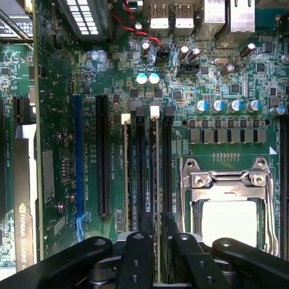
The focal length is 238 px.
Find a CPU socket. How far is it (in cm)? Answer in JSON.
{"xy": [230, 201], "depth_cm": 18.1}
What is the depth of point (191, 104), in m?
0.18
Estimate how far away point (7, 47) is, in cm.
18.1
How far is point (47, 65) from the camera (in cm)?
12.3
